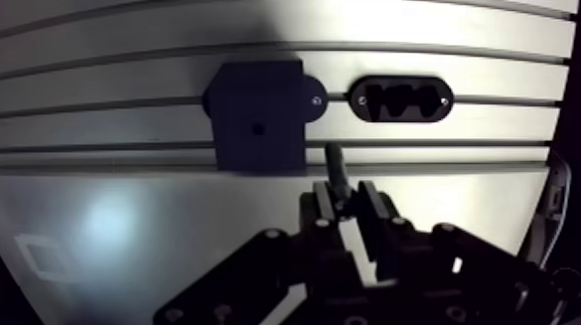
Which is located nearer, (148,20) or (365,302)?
(365,302)

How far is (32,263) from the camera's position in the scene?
1.604ft

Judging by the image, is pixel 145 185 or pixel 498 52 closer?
pixel 498 52

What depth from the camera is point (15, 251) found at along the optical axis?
0.477m

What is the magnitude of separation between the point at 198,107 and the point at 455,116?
0.852 feet

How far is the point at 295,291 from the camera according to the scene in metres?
0.487

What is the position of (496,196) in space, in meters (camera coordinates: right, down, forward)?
(0.241, 0.040, 0.399)

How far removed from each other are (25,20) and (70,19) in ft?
0.193

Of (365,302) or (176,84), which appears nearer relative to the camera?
(365,302)

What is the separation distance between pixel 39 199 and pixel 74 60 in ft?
0.672

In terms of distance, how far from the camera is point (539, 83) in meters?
0.338

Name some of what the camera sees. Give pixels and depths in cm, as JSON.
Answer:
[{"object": "black oval holder", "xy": [400, 98], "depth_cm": 32.7}, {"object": "dark blue block", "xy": [253, 117], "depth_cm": 29.5}]

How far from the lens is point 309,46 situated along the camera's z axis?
0.339 m

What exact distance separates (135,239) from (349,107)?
1.002 feet

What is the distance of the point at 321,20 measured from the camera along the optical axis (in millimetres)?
320

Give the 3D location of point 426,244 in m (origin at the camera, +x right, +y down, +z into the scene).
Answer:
(0.044, 0.027, 0.117)

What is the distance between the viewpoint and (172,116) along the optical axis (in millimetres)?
371

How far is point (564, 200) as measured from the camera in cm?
38.8
